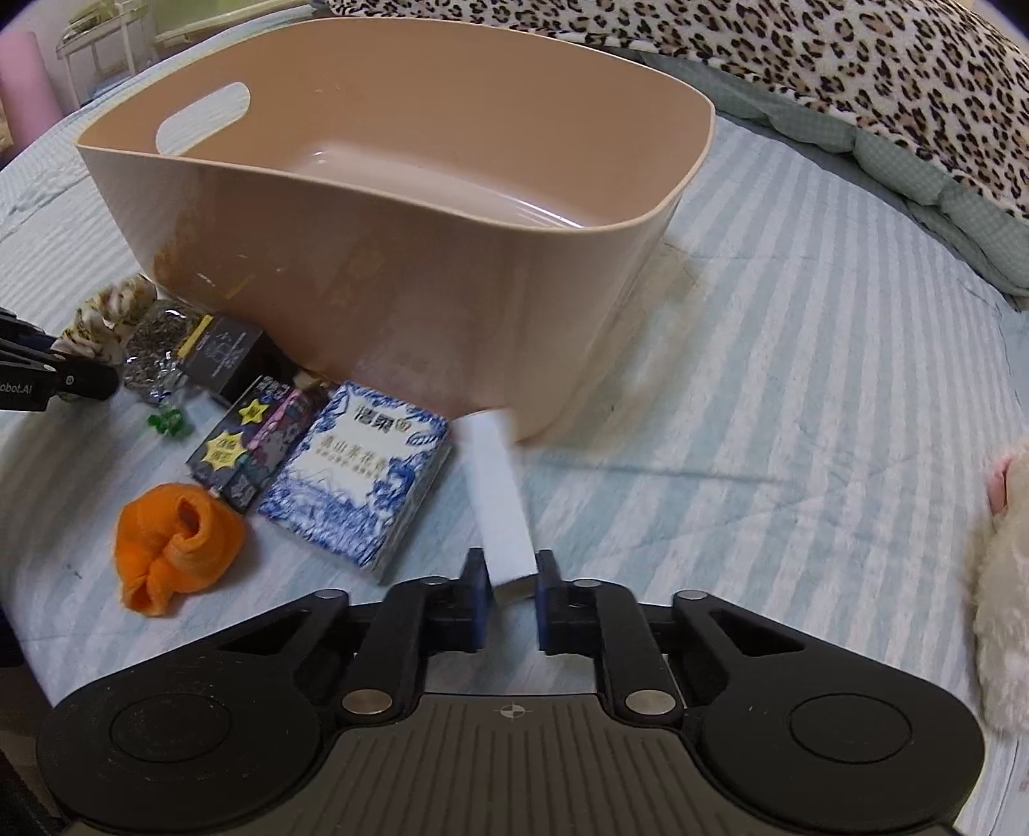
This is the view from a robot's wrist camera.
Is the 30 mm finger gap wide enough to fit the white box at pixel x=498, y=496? yep
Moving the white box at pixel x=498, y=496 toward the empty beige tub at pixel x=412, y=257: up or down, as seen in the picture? up
